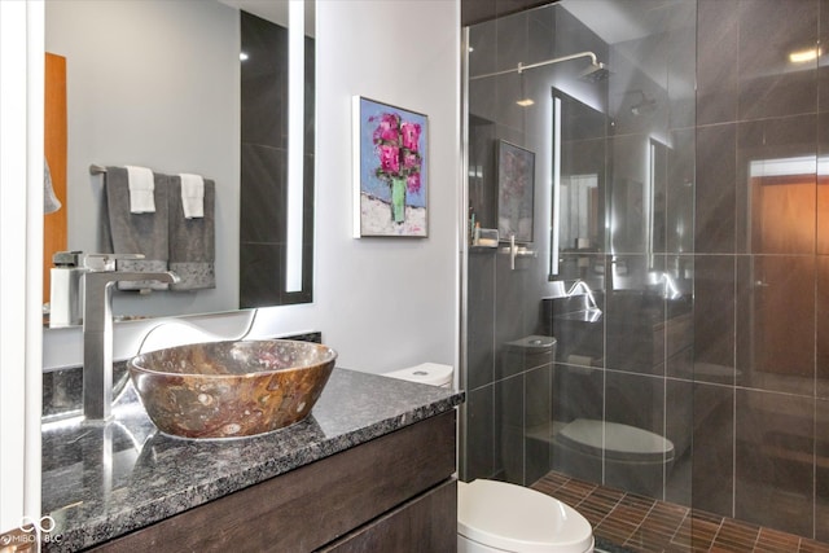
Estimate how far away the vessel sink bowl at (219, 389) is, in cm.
94.7
